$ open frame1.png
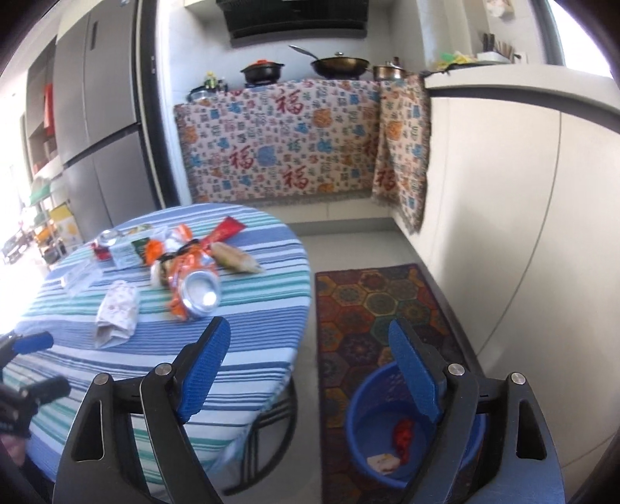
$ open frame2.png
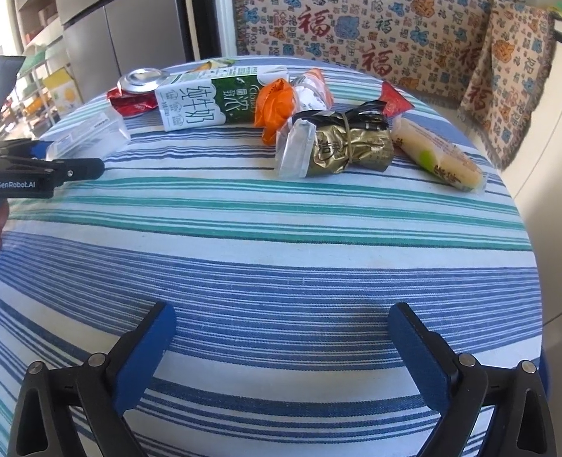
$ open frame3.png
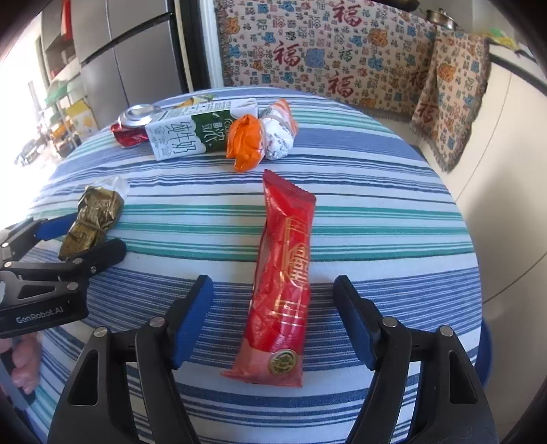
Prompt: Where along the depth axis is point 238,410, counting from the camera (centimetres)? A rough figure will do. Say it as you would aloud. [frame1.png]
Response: sixteen centimetres

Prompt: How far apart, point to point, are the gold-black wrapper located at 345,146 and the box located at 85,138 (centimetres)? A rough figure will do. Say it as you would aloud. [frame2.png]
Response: twenty-two centimetres

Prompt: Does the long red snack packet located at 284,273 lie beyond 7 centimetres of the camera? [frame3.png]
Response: yes

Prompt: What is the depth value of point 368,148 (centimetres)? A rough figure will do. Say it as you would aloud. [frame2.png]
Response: sixteen centimetres

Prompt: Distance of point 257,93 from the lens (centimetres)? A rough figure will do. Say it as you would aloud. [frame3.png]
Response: thirty-five centimetres

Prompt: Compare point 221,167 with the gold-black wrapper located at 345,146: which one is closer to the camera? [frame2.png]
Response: the gold-black wrapper located at 345,146

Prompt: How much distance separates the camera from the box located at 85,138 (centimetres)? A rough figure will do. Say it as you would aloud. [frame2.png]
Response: seventeen centimetres

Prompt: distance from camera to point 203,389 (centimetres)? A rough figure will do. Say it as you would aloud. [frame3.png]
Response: eight centimetres

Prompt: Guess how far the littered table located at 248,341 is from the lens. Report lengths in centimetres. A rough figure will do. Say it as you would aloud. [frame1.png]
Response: twenty-two centimetres

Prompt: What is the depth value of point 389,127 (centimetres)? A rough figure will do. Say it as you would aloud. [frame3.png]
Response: eighty-five centimetres

